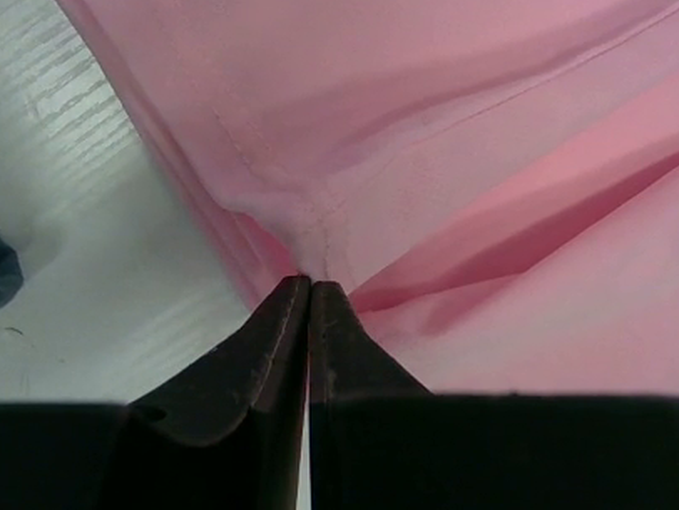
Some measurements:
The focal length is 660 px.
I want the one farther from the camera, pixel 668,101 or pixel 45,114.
pixel 668,101
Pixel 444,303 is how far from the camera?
19.4 cm
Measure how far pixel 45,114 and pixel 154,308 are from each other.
5.9 cm
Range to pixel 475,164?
18.2 cm
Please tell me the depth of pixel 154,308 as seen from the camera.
18.5 cm
